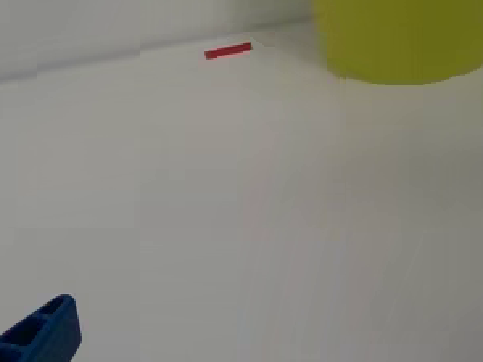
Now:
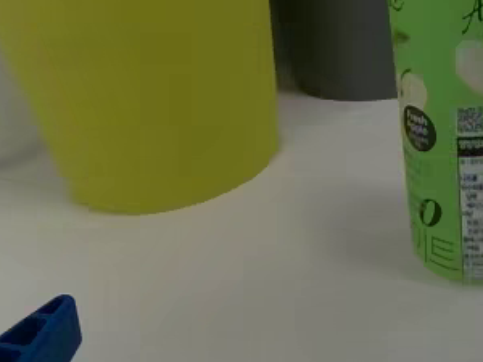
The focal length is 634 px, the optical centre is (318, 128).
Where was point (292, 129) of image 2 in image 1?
out of view
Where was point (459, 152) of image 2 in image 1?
out of view
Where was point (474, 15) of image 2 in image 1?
out of view
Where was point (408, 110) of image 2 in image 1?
out of view
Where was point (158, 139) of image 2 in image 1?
[402, 28]
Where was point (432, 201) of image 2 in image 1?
out of view
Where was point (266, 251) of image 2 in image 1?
[468, 131]
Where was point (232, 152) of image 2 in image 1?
[456, 49]
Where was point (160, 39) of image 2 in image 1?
out of view
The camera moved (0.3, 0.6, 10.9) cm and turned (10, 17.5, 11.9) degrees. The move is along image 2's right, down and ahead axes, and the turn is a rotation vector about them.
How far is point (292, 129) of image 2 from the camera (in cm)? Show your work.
Same point in image 1: out of view, so can't triangulate
Depth by eye ~ 48.9 cm
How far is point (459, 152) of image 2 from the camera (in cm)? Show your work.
Same point in image 1: out of view, so can't triangulate
Depth by eye ~ 26.6 cm
